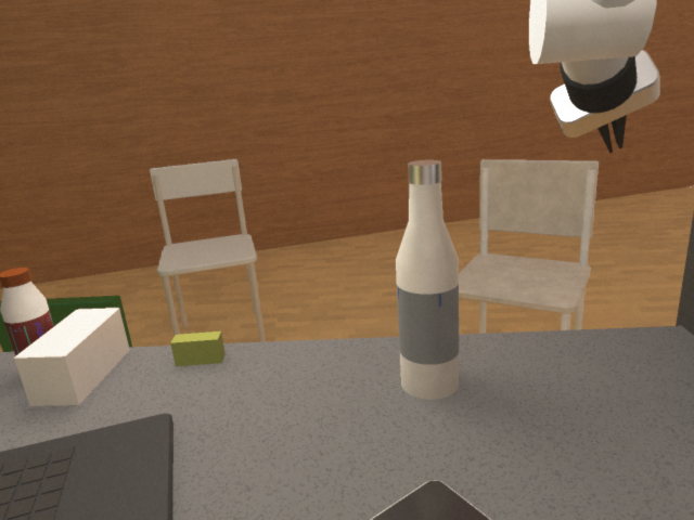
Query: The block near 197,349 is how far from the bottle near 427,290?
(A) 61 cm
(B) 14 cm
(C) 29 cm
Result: C
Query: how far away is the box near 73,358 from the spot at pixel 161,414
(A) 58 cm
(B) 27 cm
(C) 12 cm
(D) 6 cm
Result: C
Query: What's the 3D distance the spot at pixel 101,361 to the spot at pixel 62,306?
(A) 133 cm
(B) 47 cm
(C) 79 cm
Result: A
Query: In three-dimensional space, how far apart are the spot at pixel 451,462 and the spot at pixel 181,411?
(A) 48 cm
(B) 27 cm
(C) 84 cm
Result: B
